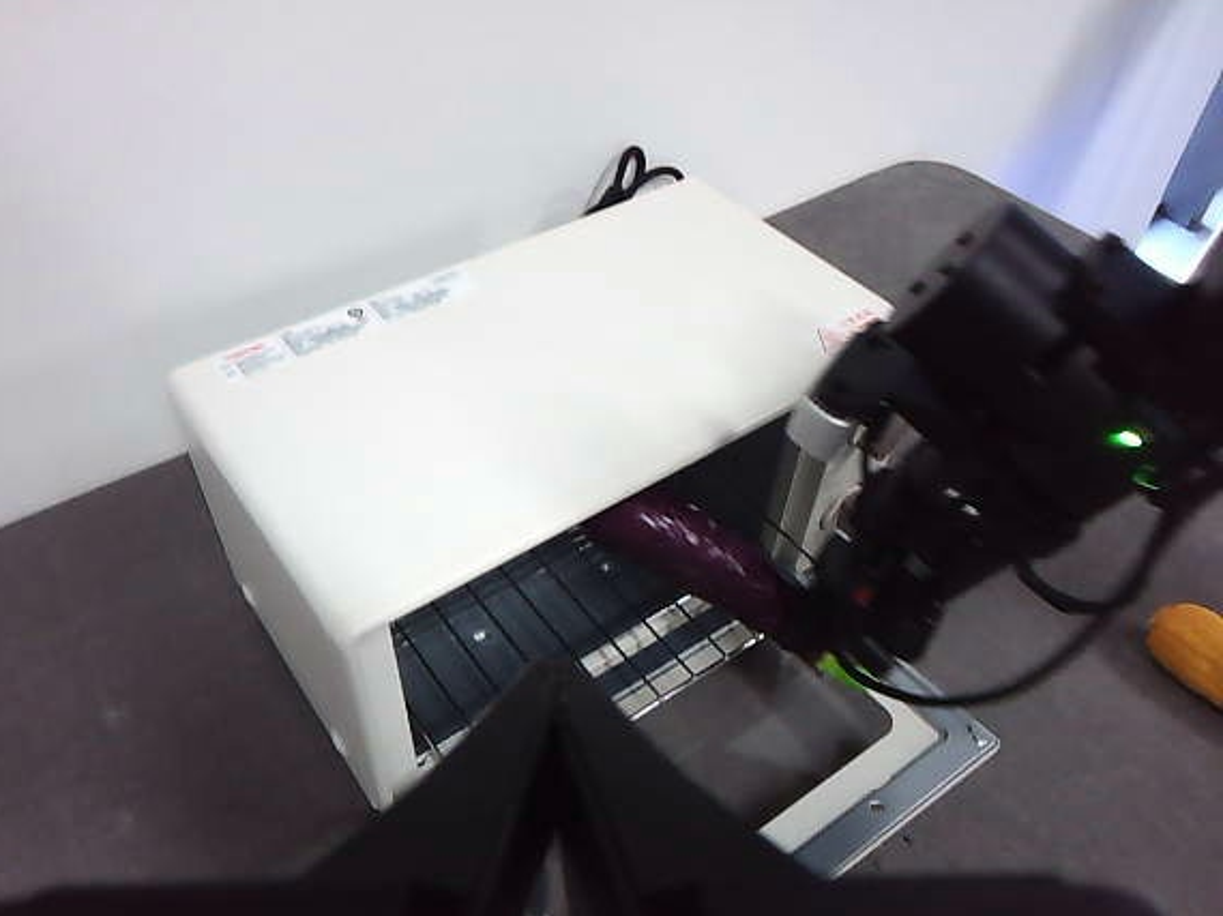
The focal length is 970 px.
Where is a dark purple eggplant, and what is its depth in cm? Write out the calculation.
Pixel: (661, 533)
Endpoints: (678, 582), (713, 518)
Size in the image = sqrt((713 - 678)^2 + (582 - 518)^2) = 73 px
Real size ≈ 3.8 cm
Distance from the camera = focal length * real size / size in the image = 970 * 3.8 / 73 = 50.5 cm
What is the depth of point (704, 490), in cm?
65.0
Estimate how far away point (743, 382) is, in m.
0.499
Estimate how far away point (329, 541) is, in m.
0.428
